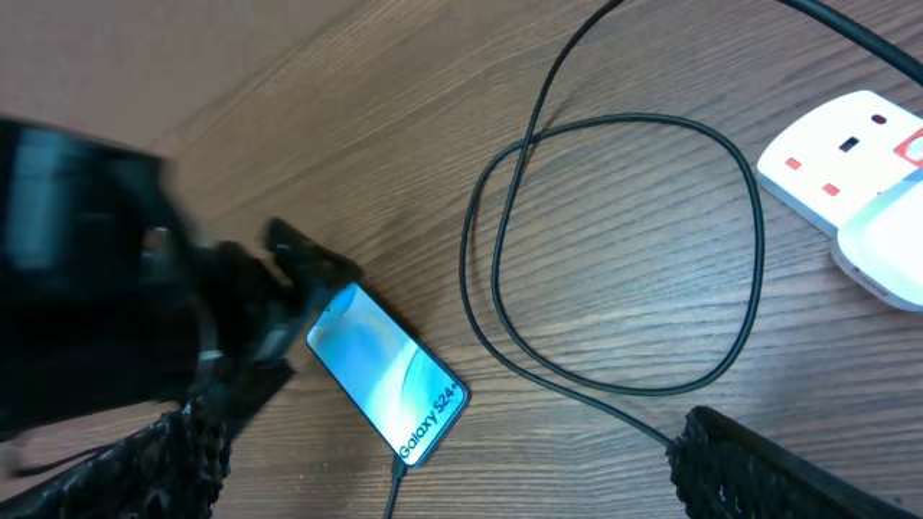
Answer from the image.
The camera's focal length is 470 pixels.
### How far does the TCP still need to travel forward to reach the level of the phone at pixel (405, 391)? Roughly is fine. Answer in a sentence.
Depth-wise, along the approach, the phone at pixel (405, 391) lies in front of the fingers by 8 inches.

